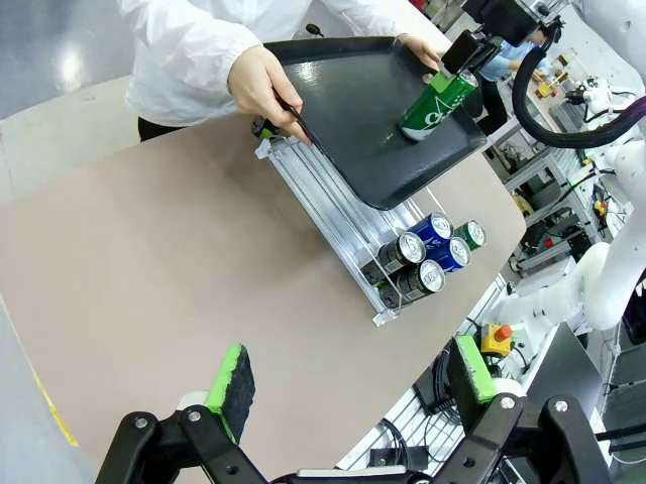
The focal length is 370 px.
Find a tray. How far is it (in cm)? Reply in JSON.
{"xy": [357, 83], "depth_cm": 55.5}
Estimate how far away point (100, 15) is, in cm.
165.8
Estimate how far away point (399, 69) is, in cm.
63.0
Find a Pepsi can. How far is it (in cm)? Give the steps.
Pixel: (451, 256)
Edges: (443, 245), (458, 269)
Apparent size = √((458 − 443)² + (269 − 245)²) = 28 px
Actual size ≈ 4.7 cm
Depth = focal length × actual size ÷ apparent size = 370 × 4.7 ÷ 28 = 62.1 cm
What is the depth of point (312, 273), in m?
0.599
